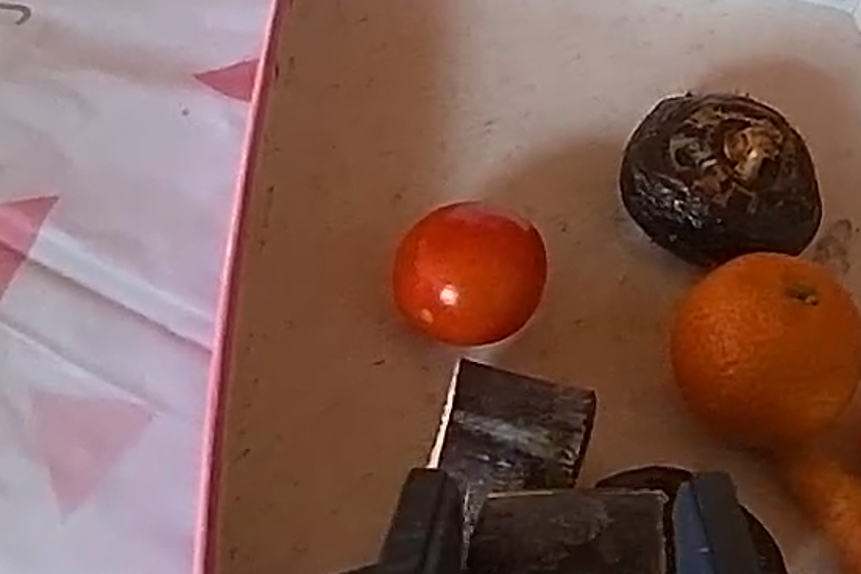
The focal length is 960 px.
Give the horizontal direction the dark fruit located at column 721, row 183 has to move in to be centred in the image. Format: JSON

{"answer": "left"}

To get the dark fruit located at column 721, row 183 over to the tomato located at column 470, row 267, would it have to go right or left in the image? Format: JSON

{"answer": "left"}

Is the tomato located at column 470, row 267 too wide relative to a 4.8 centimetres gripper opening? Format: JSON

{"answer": false}

